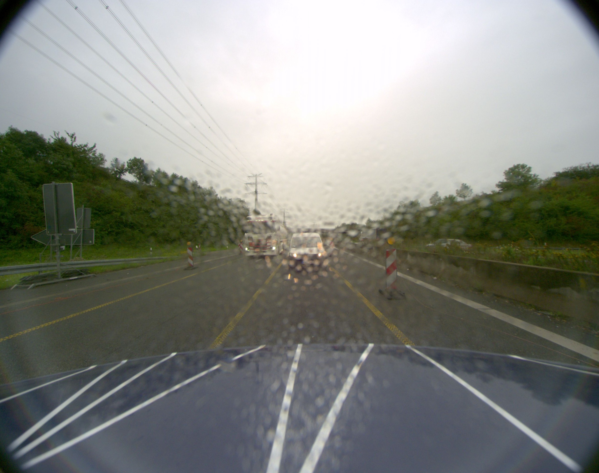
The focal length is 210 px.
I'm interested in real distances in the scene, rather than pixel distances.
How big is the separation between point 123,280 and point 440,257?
1295 centimetres

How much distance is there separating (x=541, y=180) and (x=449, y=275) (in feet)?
231

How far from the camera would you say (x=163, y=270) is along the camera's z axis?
12.0 meters

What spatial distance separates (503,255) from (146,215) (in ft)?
118

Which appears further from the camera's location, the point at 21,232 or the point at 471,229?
the point at 471,229

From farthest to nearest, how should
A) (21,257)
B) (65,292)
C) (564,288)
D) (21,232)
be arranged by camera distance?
(21,232) > (21,257) > (65,292) > (564,288)

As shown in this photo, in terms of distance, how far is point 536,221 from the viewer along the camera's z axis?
37.7 m

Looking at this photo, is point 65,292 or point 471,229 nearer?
point 65,292

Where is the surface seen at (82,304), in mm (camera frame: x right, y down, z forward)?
(-5986, 1807, 5779)

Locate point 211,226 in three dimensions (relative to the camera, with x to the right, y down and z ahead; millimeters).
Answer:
(-17166, -2344, 40490)

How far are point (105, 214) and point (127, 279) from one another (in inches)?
887

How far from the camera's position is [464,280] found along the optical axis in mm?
6180

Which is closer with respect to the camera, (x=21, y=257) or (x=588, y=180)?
(x=21, y=257)

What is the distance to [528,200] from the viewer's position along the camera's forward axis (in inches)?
1585

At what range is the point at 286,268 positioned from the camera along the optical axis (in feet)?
37.8

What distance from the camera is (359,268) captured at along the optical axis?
1074 centimetres

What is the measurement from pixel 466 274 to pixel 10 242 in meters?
34.3

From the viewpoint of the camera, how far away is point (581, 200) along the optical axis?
38.6 metres

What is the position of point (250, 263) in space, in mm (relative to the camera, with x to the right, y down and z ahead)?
(-3441, 1655, 14379)

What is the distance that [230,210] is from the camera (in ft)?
182

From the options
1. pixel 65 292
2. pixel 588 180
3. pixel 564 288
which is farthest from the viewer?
pixel 588 180

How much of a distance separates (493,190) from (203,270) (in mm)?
66573

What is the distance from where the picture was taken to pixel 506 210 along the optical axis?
4466cm
